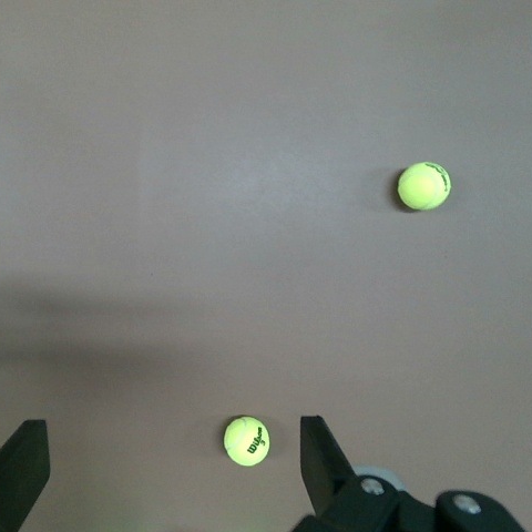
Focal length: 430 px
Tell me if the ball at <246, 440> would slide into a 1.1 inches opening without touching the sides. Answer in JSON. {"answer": false}
